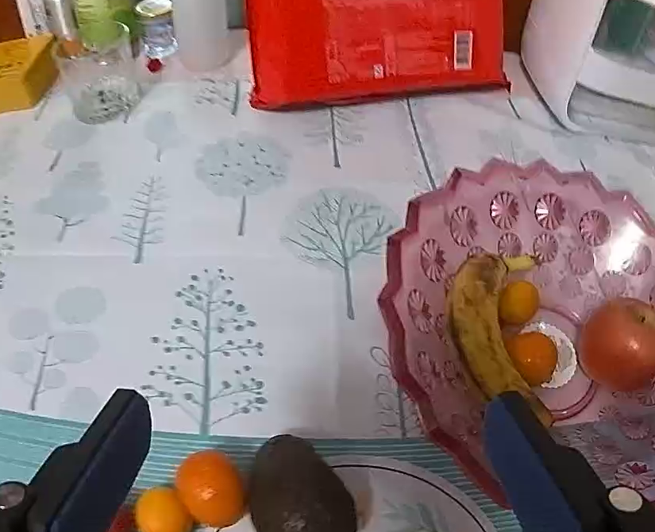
Question: Say whether the red package @ x=373, y=27 sits closer to the lens than the pink scalloped fruit bowl @ x=593, y=221 does. Write 1 for yes and 0 for no.
Answer: 0

Question: I need to know which of the white appliance @ x=639, y=30 and the white plate @ x=459, y=523 is farther from the camera. Reply in plain English.
Answer: Of the white appliance @ x=639, y=30 and the white plate @ x=459, y=523, the one with the larger depth is the white appliance.

Question: Let me check the distance from the avocado @ x=301, y=500 to the white plate @ x=459, y=523. Reply in plain English.
Answer: The distance of the avocado @ x=301, y=500 from the white plate @ x=459, y=523 is about 11.2 centimeters.

